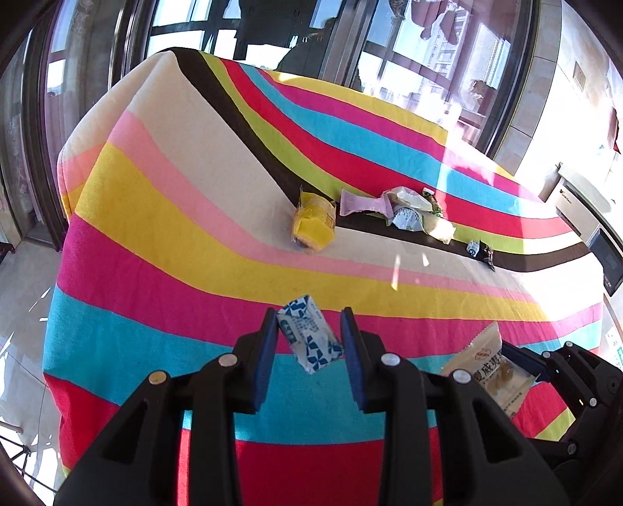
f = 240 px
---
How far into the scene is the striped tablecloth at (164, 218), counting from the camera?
It's roughly 143 mm from the lens.
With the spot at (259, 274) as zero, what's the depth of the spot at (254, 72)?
Close to 63 mm.
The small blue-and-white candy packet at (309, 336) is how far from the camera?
It's about 111 mm away.
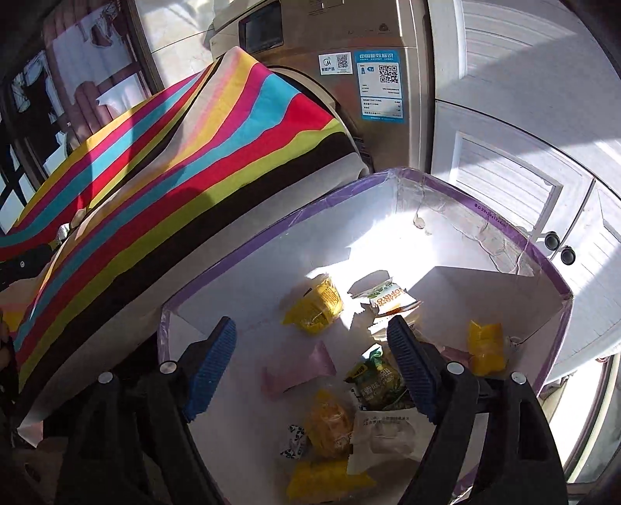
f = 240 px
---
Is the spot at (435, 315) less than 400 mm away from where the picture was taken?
yep
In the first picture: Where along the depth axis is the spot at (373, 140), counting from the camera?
380 mm, roughly.
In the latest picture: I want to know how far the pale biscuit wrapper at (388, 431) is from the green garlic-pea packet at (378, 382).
Looks like 51 mm.
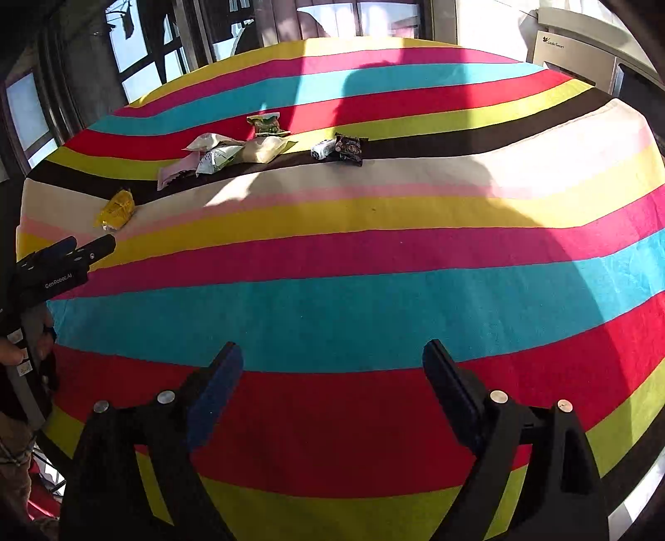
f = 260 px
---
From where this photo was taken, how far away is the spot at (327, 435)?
110 mm or so.
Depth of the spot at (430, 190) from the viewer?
Depth: 225 mm.
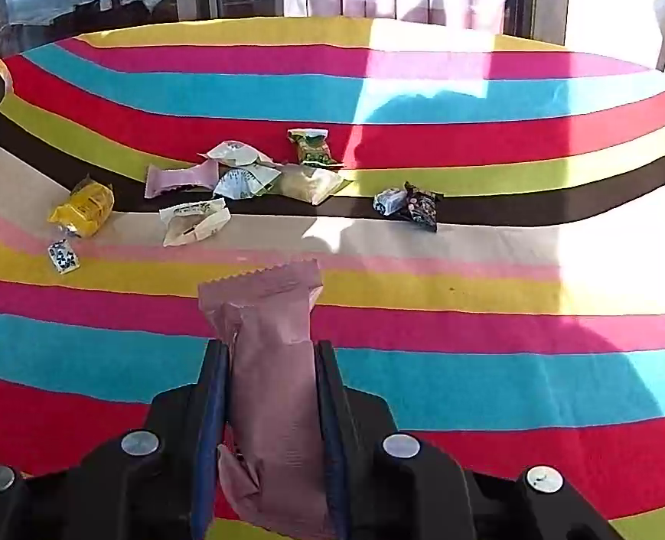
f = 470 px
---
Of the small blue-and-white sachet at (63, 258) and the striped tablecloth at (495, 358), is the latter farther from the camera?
nope
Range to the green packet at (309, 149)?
That's 501 mm.
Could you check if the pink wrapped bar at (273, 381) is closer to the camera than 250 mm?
yep
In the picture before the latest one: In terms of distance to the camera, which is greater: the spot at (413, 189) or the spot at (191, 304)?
I'd go with the spot at (413, 189).
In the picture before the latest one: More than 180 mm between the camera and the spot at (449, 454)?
nope
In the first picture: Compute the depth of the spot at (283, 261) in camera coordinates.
Depth: 229 mm.
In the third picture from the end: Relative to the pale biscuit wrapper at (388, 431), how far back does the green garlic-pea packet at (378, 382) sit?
41 mm, approximately.
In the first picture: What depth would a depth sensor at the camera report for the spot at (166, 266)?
Estimated at 152 mm.
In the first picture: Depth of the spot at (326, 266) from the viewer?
That's 241 mm.
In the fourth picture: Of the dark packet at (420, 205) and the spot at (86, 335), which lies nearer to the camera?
The spot at (86, 335), it seems.
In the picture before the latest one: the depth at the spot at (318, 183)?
The spot at (318, 183) sits about 253 mm away.
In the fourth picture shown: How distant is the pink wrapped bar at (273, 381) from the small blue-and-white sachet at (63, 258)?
Somewhere around 345 mm.
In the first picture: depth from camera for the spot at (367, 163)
Approximately 374 mm.
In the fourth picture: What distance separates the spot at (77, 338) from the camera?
It's about 313 mm away.
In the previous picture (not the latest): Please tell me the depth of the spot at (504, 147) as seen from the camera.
I'd say 233 mm.
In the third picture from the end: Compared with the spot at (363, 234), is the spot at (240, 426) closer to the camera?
yep
